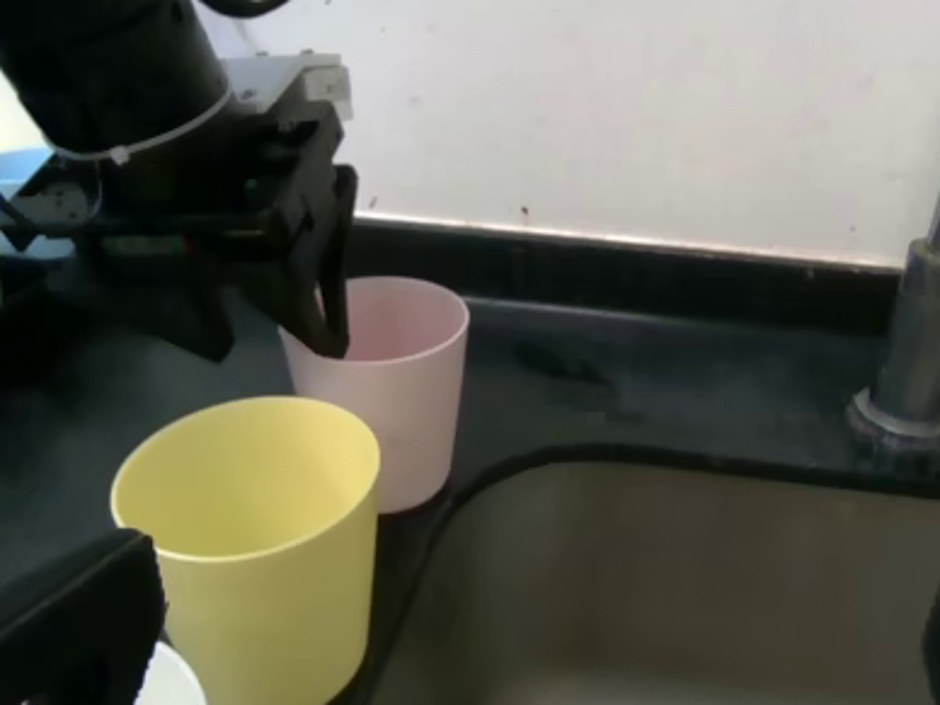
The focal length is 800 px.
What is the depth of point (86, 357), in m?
0.45
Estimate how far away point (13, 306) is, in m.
0.42
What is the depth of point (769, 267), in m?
0.49
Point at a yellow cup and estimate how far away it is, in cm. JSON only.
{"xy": [243, 485], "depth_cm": 27.1}
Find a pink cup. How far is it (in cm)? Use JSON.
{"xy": [393, 381], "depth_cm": 30.5}
